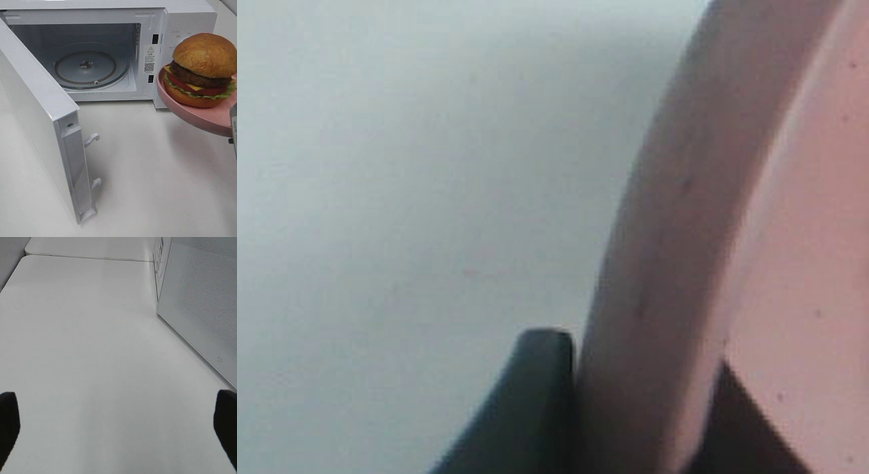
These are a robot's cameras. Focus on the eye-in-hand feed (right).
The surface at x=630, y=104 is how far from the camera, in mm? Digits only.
324
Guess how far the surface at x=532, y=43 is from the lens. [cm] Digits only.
29.8
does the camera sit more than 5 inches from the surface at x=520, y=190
Yes.
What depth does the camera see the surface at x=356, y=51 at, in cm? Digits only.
26.8
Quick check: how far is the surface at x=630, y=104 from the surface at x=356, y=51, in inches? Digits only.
3.8
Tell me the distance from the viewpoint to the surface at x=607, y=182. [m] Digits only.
0.324
